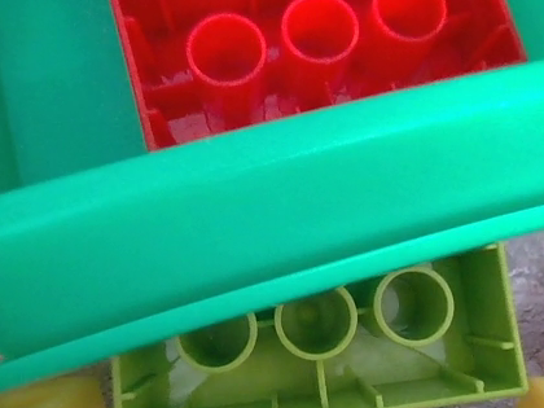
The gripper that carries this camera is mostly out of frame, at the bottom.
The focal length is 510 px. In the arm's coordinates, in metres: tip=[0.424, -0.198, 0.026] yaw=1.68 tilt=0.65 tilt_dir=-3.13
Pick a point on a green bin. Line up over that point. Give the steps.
Green bin: at (271, 216)
Where the gripper would land: (308, 407)
Error right in the image ≈ -0.007 m
Error up in the image ≈ 0.028 m
Image right, in the arm's axes = (cos(yaw), sin(yaw)) = (cos(1.68), sin(1.68)) = (-0.109, 0.994)
Image up, in the arm's axes = (-sin(yaw), cos(yaw)) = (-0.994, -0.109)
Move = error right × image right + error up × image up = -0.007 × (-0.109, 0.994) + 0.028 × (-0.994, -0.109) = (-0.027, -0.010) m
New position = tip + move = (0.424, -0.198) + (-0.027, -0.010) = (0.397, -0.208) m
Length of the move = √((-0.027)² + (-0.010)²) = 0.029 m
Lined up already (within 0.02 m)? 0.029 ≥ 0.02, so no
